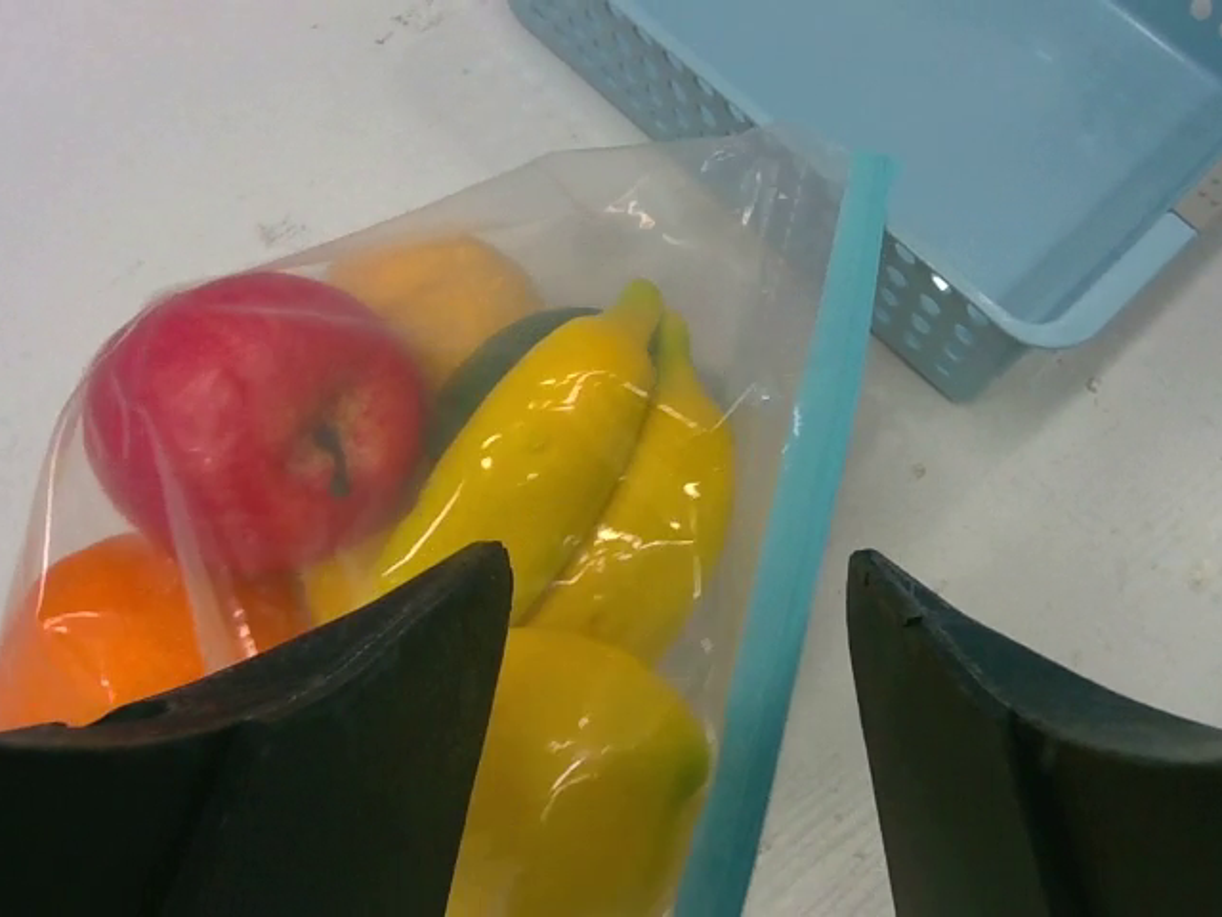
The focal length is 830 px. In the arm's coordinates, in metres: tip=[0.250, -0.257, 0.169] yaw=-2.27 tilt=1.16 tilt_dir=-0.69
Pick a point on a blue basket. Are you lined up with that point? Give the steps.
Blue basket: pixel (969, 325)
Spot straight below the gripper: (700, 634)
Offset right in the picture ~ 0.086 m
Offset up in the picture ~ 0.092 m
Picture right, in the arm's axes = (cos(yaw), sin(yaw)) = (cos(-2.27), sin(-2.27)) = (-0.644, -0.765)
Picture up, in the arm's axes = (-sin(yaw), cos(yaw)) = (0.765, -0.644)
Move = offset right * picture right + offset up * picture up = 0.086 * (-0.644, -0.765) + 0.092 * (0.765, -0.644) = (0.015, -0.125) m
Target = tip + move = (0.250, -0.257) + (0.015, -0.125) = (0.265, -0.382) m
Distance to move = sqrt(0.015**2 + (-0.125)**2) = 0.126 m
Lined up (within 0.02 m)? 0.126 >= 0.02, so no
